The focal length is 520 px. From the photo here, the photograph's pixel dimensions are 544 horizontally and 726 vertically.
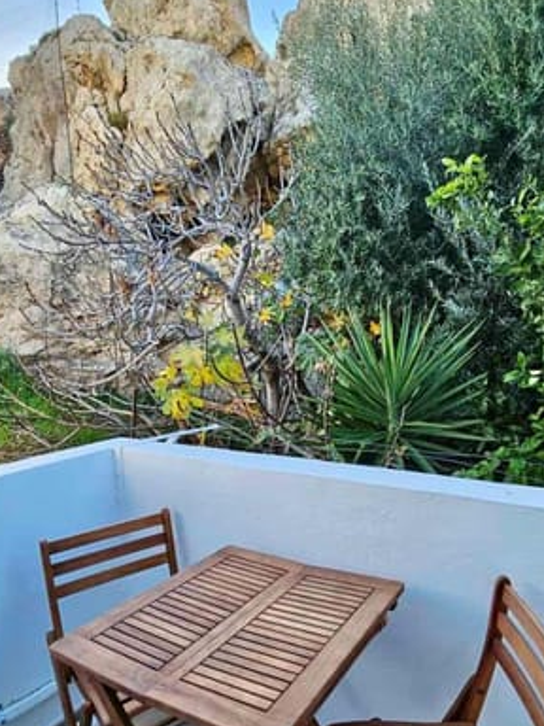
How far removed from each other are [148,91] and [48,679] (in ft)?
23.1

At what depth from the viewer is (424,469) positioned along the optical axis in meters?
2.06

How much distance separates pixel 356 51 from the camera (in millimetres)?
3232

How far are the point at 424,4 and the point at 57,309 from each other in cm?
307

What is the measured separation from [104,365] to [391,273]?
2.07 m

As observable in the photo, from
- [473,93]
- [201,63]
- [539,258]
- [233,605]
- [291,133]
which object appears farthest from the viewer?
[201,63]

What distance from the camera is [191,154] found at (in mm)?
3204

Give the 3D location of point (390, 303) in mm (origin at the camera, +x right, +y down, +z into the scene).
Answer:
(611, -292, 2643)

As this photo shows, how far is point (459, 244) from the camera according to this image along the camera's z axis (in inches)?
94.7

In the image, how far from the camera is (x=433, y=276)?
105 inches

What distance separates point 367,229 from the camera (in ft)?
9.03

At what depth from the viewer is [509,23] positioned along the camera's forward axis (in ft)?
8.05

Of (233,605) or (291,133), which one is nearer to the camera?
(233,605)

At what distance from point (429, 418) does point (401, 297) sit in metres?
0.78

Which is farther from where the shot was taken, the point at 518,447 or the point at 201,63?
the point at 201,63

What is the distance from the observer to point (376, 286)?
2.73m

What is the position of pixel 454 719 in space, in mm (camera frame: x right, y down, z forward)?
(473, 929, 1227)

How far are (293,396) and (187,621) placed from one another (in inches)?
63.8

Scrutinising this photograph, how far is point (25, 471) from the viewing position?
76.4 inches

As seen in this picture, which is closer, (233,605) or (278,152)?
(233,605)

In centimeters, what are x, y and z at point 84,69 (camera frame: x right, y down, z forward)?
(-258, -409, 825)

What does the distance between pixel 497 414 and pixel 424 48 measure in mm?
2034

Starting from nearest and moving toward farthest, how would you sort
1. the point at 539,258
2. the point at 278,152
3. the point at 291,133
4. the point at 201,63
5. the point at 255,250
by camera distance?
the point at 539,258 < the point at 255,250 < the point at 291,133 < the point at 278,152 < the point at 201,63
